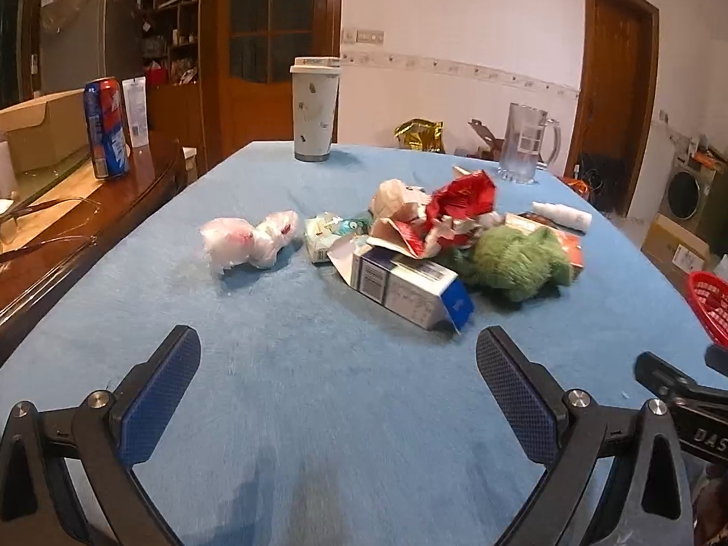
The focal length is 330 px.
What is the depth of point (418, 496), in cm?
11.8
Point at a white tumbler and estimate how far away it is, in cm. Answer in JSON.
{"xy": [313, 75], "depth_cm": 49.4}
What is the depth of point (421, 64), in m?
1.912
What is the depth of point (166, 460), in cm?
12.3
